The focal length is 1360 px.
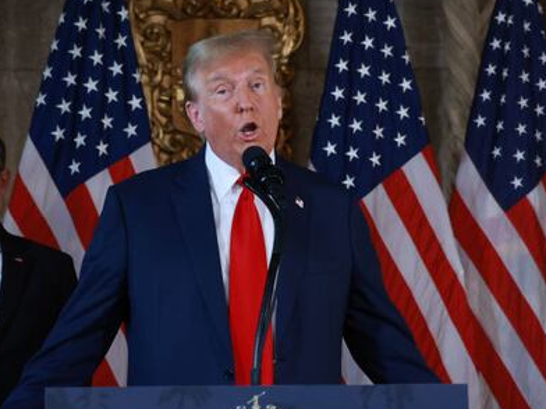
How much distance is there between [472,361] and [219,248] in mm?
3150

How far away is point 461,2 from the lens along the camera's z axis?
269 inches

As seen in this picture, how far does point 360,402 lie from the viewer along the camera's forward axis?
2.42m

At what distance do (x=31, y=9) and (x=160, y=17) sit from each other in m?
0.66

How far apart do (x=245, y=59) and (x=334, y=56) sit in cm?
318

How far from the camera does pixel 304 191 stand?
3.20 meters

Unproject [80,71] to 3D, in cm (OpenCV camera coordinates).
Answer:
(-87, -60, 606)

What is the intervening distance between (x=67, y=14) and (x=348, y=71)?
1302mm

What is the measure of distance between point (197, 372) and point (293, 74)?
4163 mm

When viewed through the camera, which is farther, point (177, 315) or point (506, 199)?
point (506, 199)

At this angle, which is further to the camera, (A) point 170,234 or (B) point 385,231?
(B) point 385,231

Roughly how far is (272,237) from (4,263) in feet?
3.63

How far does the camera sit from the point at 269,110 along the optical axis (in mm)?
3095

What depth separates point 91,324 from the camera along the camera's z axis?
3.13 metres

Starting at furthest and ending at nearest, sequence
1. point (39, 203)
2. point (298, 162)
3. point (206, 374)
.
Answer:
point (298, 162), point (39, 203), point (206, 374)

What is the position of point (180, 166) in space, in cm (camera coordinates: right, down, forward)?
(-22, -9, 327)

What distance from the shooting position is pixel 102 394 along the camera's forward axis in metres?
2.35

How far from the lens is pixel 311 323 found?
10.1 ft

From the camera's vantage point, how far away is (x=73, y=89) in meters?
6.03

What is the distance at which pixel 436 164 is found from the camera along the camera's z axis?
643cm

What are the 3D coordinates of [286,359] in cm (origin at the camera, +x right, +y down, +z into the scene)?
(3, 34, 300)

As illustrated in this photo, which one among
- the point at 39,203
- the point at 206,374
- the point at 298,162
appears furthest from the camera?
the point at 298,162
